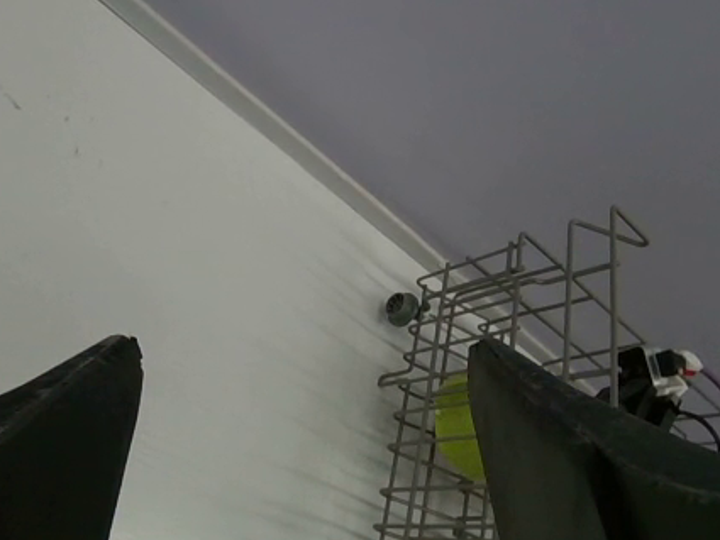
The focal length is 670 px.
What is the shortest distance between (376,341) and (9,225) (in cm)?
34.7

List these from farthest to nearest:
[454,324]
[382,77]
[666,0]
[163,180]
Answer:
[454,324] → [382,77] → [163,180] → [666,0]

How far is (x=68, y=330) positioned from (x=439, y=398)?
1.034 ft

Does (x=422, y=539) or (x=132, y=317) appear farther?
(x=422, y=539)

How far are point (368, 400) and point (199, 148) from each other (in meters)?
0.276

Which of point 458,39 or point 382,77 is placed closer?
point 458,39

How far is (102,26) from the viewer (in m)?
0.534

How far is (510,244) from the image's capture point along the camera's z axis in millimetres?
587

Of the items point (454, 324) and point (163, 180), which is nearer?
point (163, 180)

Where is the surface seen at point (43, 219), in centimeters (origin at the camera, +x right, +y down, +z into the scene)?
(-22.2, -3.6, 45.3)

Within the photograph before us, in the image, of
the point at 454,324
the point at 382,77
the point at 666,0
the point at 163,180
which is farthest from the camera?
the point at 454,324

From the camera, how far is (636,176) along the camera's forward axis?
2.003 feet

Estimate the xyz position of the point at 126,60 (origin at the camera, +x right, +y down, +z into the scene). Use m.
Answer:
(-0.194, -0.175, 0.542)

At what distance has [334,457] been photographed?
573 mm

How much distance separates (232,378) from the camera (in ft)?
1.720

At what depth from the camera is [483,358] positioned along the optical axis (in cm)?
13.4

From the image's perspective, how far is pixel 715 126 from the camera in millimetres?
548

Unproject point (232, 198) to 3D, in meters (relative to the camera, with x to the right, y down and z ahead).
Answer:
(-0.112, -0.062, 0.577)

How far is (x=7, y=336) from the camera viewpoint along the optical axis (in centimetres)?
41.5

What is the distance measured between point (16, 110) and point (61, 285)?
13.1 cm

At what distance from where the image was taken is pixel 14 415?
0.304 feet

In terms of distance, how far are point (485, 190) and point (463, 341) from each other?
6.46 inches

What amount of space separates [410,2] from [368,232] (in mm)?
244
